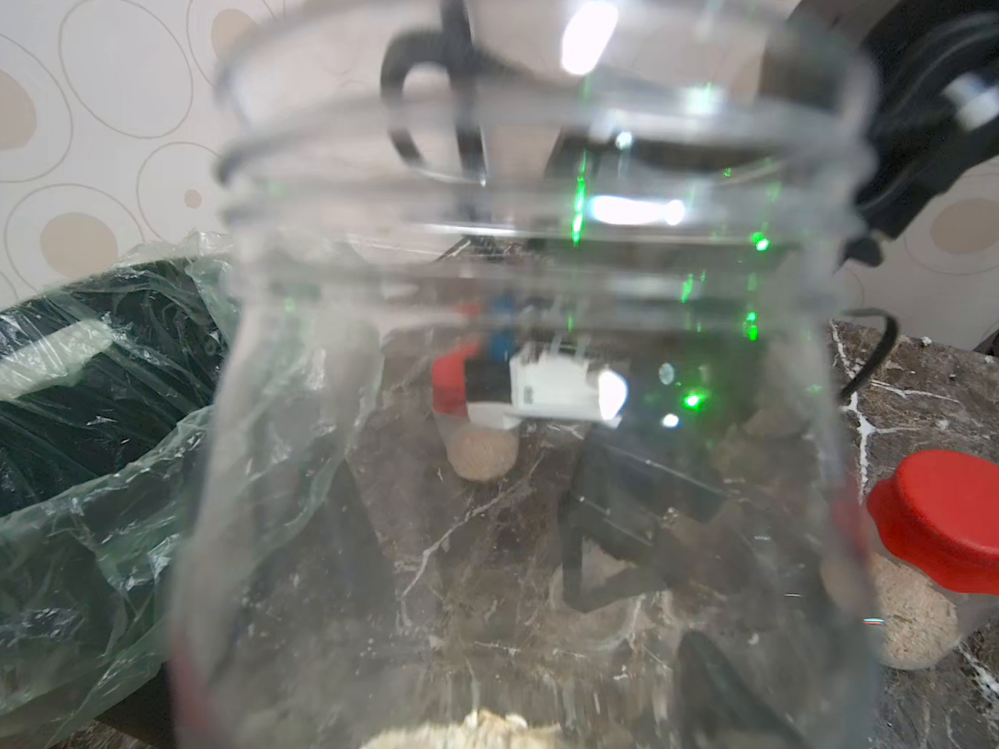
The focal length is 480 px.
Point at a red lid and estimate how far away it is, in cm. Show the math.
Position in the image: (960, 518)
Edges: (927, 574), (997, 466)
Apparent span = √((997 − 927)² + (574 − 466)²) = 129 px
Physical span ≈ 7.1 cm
Distance from the camera = focal length × physical span ÷ apparent span = 480 × 7.1 ÷ 129 = 26.4 cm
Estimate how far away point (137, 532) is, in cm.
16.3
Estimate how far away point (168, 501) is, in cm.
16.5
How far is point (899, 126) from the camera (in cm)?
14.8
